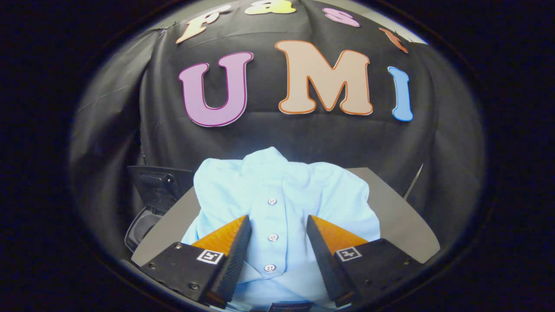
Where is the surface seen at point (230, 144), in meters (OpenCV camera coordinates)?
(-0.185, -0.074, 0.495)

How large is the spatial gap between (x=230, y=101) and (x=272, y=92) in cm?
14.5

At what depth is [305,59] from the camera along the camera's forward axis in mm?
340

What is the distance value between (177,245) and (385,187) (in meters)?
0.32

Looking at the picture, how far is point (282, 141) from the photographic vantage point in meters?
0.49

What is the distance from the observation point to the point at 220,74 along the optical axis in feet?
1.21

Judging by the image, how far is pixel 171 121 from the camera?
1.446ft

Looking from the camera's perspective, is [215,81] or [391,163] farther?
[391,163]

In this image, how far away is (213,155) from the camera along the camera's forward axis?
0.52 m

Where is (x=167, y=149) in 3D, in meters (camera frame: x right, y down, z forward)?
(-0.523, -0.063, 0.498)

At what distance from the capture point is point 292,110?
0.43m

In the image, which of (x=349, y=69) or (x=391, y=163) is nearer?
(x=349, y=69)

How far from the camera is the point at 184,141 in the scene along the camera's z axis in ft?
1.60

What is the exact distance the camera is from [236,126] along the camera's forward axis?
463 millimetres

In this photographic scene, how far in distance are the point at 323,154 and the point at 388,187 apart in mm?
304

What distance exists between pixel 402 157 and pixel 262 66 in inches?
29.54
